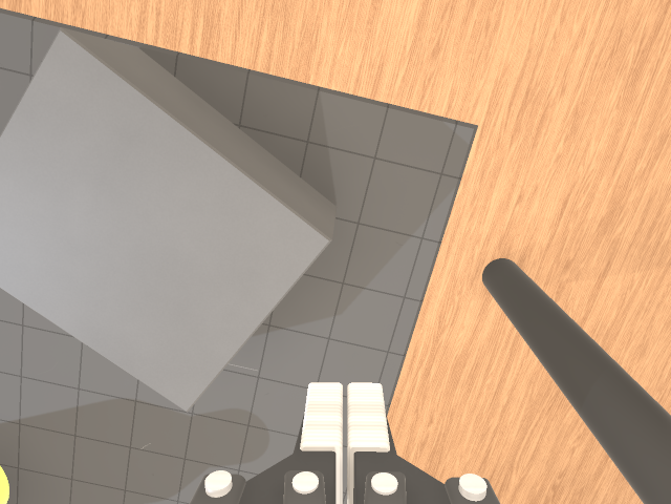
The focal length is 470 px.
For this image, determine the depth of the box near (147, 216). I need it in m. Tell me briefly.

About 0.172 m from the camera.

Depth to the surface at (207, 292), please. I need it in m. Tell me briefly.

Maybe 0.181 m.

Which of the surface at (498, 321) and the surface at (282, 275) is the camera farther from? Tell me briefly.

The more distant is the surface at (498, 321).

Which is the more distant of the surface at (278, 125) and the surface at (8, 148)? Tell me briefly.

The surface at (278, 125).

